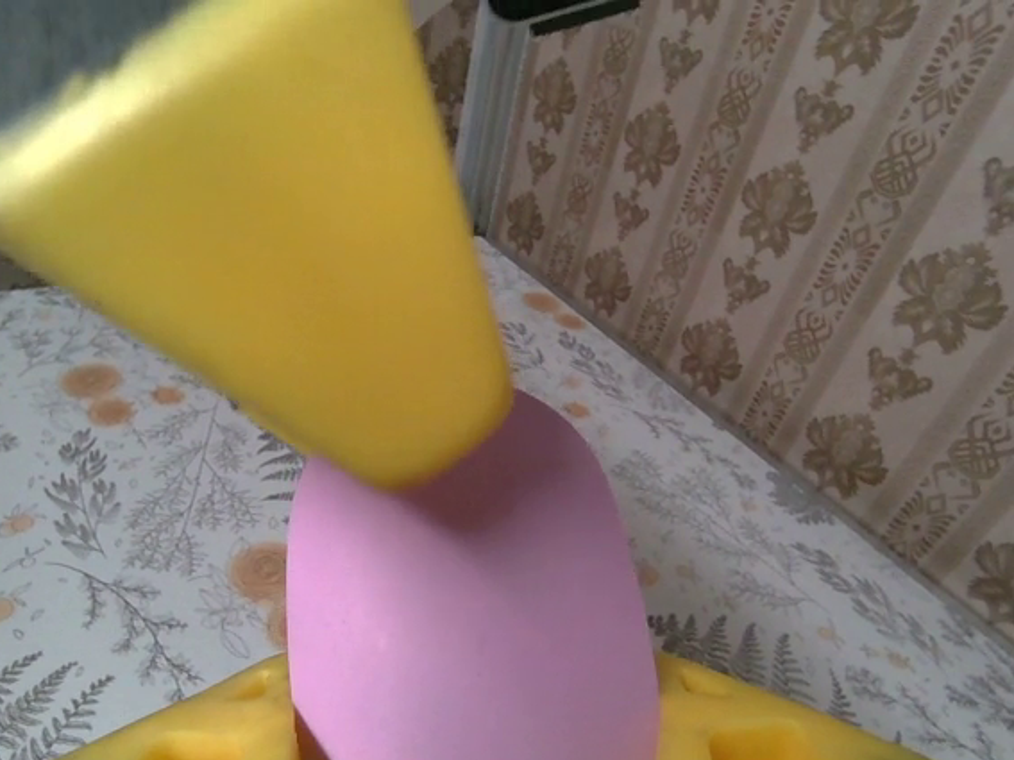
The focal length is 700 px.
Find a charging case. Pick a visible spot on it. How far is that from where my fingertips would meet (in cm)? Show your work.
Where the fingertips would meet: pixel (473, 694), depth ~ 9.3 cm
Charging case: pixel (469, 644), depth ~ 7.4 cm
Forward = object depth - fingertip depth = 7.4 - 9.3 = -1.9 cm
Right of the fingertips ~ -0.1 cm
Down from the fingertips ~ -1.3 cm
Straight-line distance = sqrt(forward**2 + right**2 + down**2) = sqrt((-1.9)**2 + (-0.1)**2 + (-1.3)**2) = 2.3 cm
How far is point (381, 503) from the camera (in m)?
0.08
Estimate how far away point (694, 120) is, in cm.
58.3
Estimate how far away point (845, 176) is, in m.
0.49
